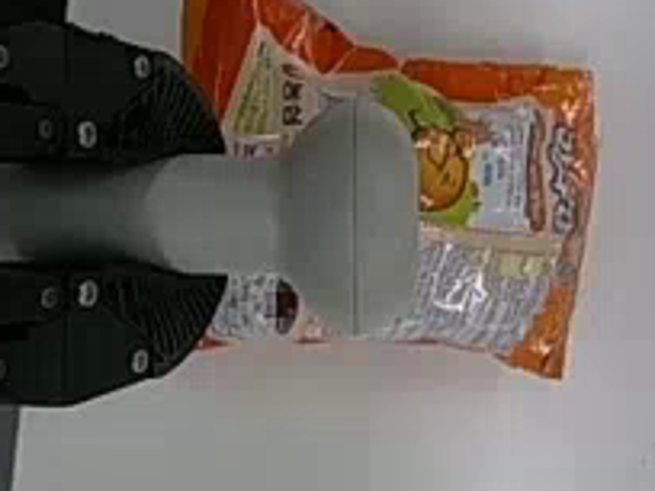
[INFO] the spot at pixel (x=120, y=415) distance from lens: 33 cm
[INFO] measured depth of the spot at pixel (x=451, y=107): 31 cm
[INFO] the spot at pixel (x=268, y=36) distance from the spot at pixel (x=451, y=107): 9 cm
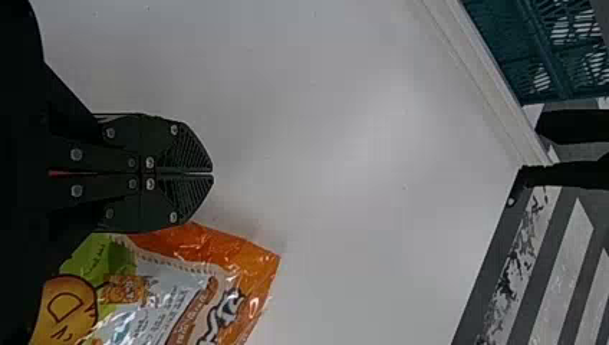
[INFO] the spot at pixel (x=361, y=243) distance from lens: 32 cm
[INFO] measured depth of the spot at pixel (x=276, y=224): 27 cm
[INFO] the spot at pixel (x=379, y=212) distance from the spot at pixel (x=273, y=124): 15 cm
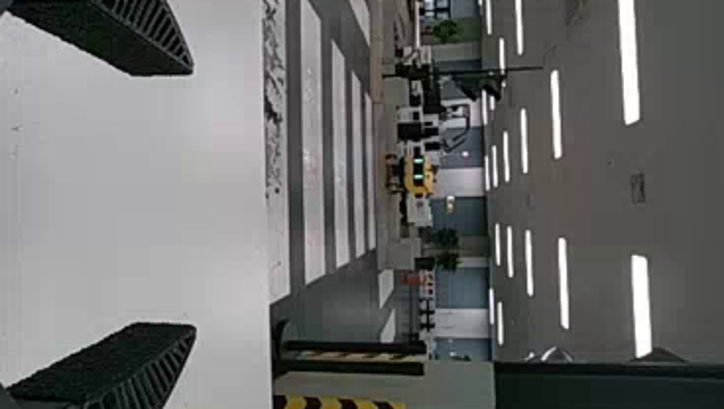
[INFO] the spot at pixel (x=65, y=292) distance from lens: 29 cm
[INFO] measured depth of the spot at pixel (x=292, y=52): 297 cm
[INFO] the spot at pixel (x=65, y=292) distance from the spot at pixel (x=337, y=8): 457 cm
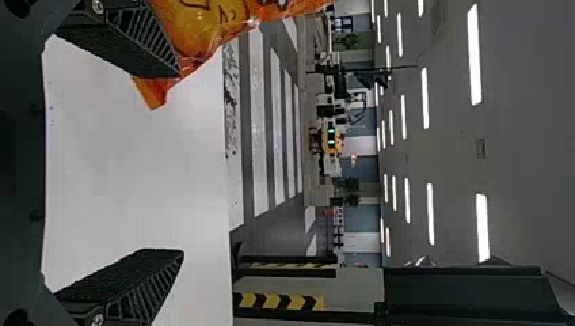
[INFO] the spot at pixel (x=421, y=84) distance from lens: 670 cm
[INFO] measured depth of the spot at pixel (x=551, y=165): 247 cm
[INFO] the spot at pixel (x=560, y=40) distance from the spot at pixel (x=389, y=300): 252 cm
